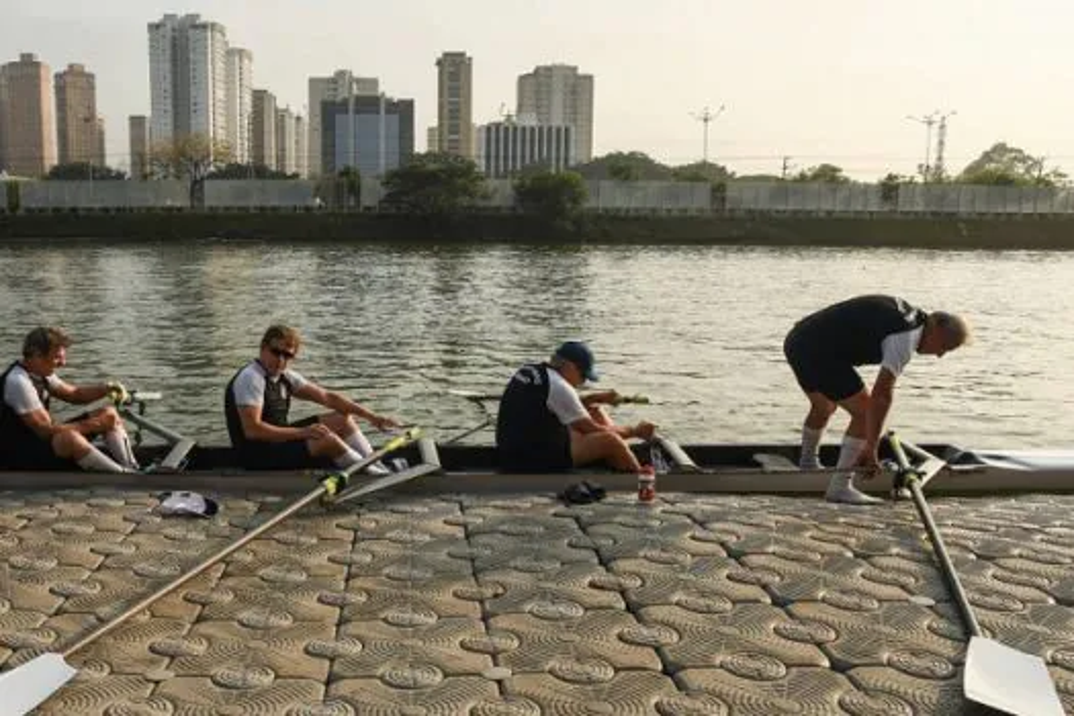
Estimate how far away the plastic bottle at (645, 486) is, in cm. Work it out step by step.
Edge pixels: (647, 464), (647, 503)
True size ≈ 29.1 cm
Size in pixels = 503 − 464 = 39 px
Focal length ≈ 1060 px
Distance = focal length × true size / size in pixels = 1060 × 29.1 / 39 = 790.9 cm
